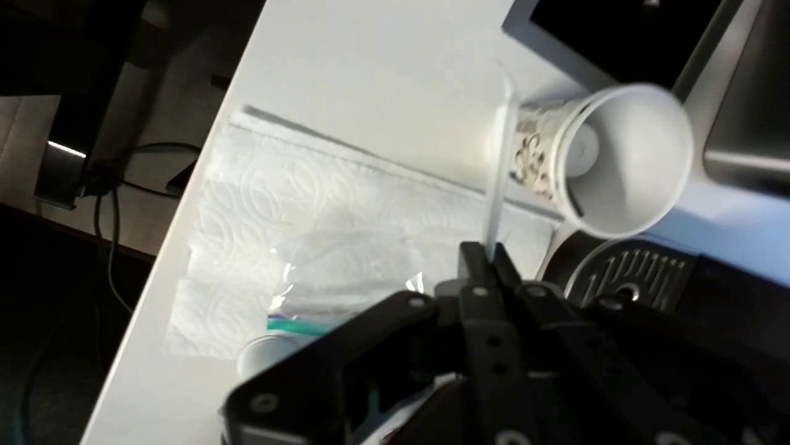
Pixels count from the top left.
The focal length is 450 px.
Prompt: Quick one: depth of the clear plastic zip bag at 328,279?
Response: Seen from the camera, the clear plastic zip bag at 328,279 lies at a depth of 35.4 centimeters.

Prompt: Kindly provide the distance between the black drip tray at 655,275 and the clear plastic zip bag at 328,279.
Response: From the black drip tray at 655,275 to the clear plastic zip bag at 328,279 it is 28.4 centimeters.

